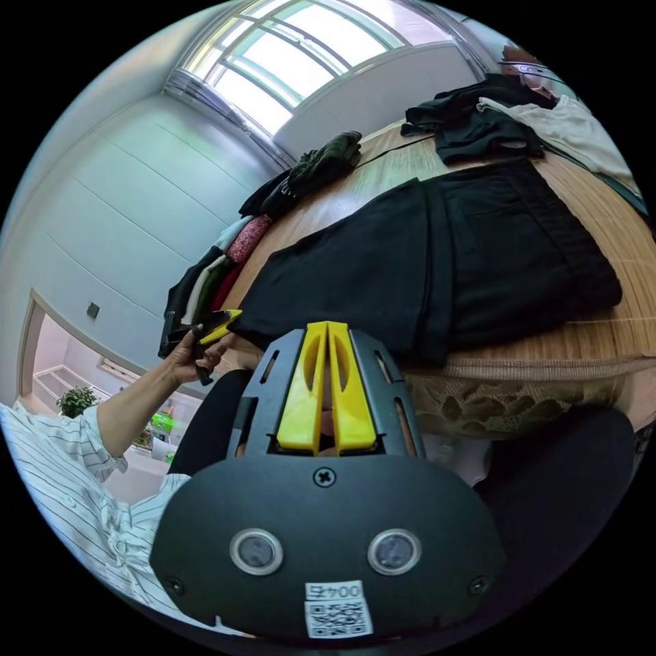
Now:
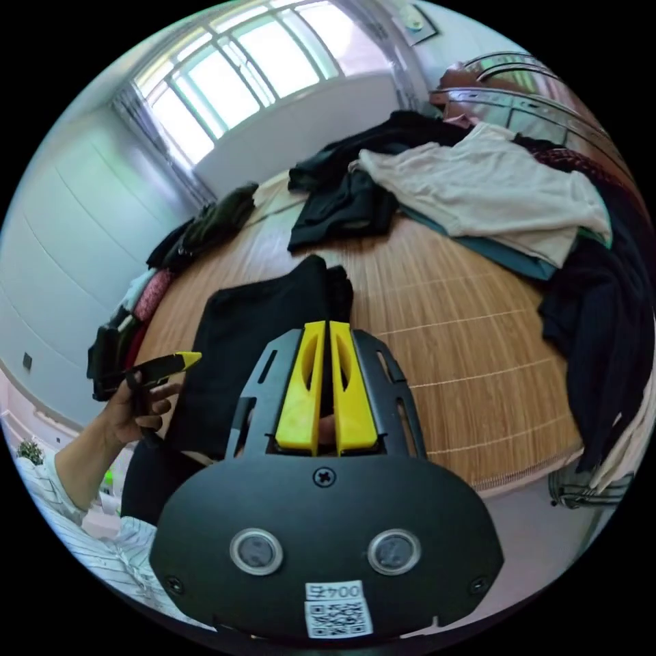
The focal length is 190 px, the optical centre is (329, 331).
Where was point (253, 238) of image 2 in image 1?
[380, 166]
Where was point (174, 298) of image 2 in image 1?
[278, 235]
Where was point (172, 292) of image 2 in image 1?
[273, 234]
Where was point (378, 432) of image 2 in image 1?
on the gripper
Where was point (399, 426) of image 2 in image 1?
on the gripper
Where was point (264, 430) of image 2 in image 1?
on the gripper
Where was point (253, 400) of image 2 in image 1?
on the gripper
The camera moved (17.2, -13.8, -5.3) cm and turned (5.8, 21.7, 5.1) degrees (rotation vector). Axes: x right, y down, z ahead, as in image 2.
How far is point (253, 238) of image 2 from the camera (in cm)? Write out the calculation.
Match in image 1: (380, 166)
Lens distortion: too large to triangulate
Depth ≈ 52.5 cm
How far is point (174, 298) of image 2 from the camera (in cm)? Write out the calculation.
Match in image 1: (278, 235)
Lens distortion: too large to triangulate
Depth ≈ 61.8 cm
